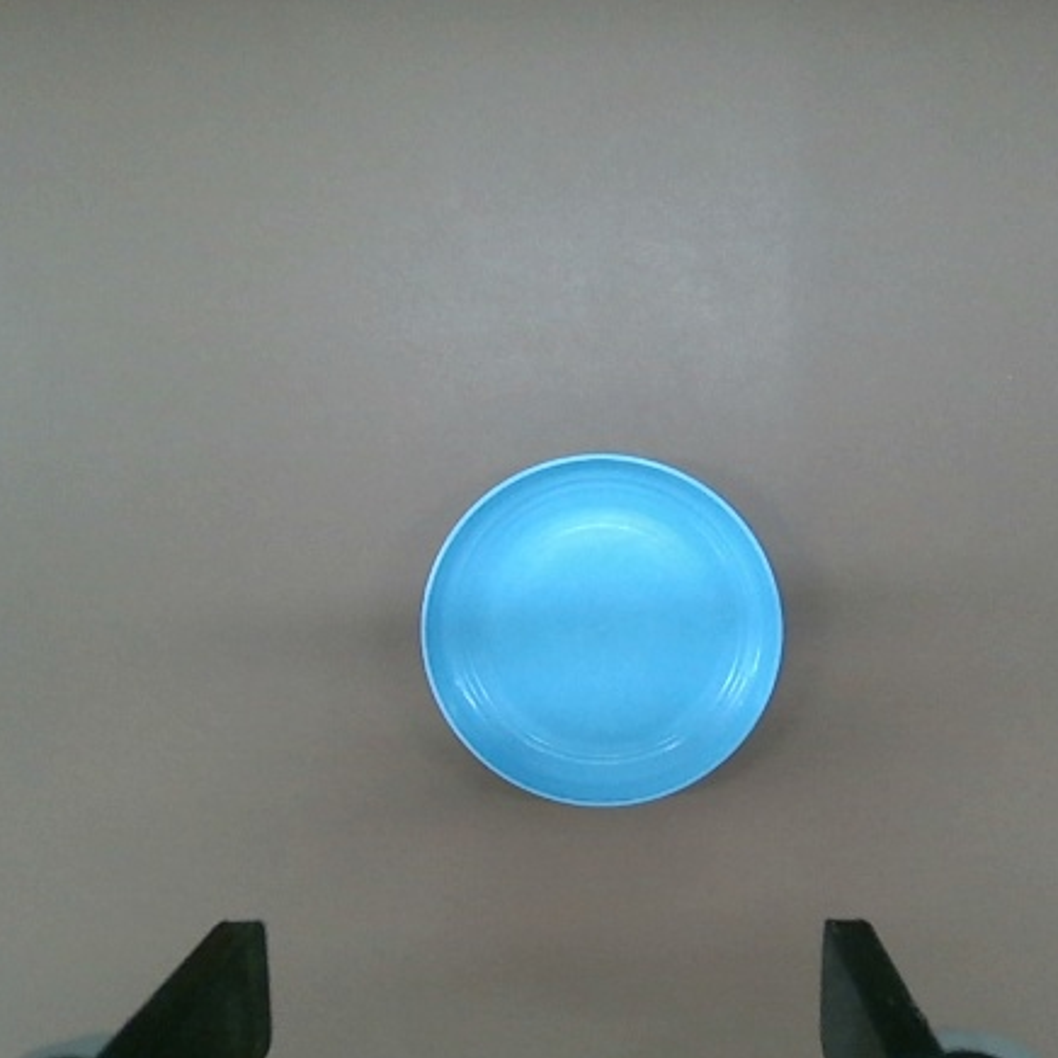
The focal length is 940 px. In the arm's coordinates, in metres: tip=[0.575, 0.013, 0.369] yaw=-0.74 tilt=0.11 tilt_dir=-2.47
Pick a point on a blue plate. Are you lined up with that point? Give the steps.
Blue plate: at (603, 612)
Going straight down, the gripper lands at: (599, 567)
Offset right in the picture ~ 0.002 m
Offset up in the picture ~ -0.026 m
Picture right, in the arm's axes = (cos(yaw), sin(yaw)) = (cos(-0.74), sin(-0.74)) = (0.738, -0.674)
Picture up, in the arm's axes = (-sin(yaw), cos(yaw)) = (0.674, 0.738)
Move = offset right * picture right + offset up * picture up = 0.002 * (0.738, -0.674) + (-0.026) * (0.674, 0.738) = (-0.016, -0.021) m
New position = tip + move = (0.575, 0.013) + (-0.016, -0.021) = (0.559, -0.008) m
Distance to move = sqrt((-0.016)**2 + (-0.021)**2) = 0.026 m
Lined up (within 0.02 m)? 0.026 >= 0.02, so no
